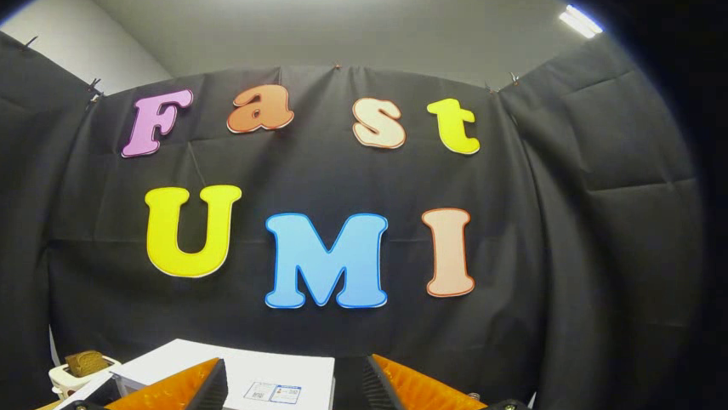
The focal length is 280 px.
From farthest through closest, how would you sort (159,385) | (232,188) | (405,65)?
(405,65) > (232,188) > (159,385)

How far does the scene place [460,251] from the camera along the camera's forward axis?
0.768 m

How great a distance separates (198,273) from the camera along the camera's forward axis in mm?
616

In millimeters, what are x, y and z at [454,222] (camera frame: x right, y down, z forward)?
(277, 50, 794)

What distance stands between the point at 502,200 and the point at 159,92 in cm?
133.6

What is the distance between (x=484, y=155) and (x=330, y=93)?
58.1cm

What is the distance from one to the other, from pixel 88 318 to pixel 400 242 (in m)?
1.041

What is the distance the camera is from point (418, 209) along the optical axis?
2.597ft

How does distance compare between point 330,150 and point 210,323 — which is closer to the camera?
point 210,323

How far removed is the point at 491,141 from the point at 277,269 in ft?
2.934

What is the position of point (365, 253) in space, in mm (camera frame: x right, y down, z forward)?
(5, 145, 723)

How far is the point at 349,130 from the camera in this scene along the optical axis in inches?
33.25

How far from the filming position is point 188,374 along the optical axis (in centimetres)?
8.6

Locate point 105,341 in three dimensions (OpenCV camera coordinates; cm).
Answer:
(-79.1, 46.4, 45.0)

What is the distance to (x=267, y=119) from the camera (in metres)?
0.808

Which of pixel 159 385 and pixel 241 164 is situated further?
pixel 241 164

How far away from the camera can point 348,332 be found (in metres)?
0.651

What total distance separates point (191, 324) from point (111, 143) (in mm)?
818

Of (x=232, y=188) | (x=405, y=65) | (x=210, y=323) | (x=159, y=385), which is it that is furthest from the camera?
(x=405, y=65)

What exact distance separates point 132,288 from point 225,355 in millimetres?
442

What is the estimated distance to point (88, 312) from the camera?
454mm

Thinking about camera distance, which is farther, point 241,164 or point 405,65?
point 405,65

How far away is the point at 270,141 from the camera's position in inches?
30.79
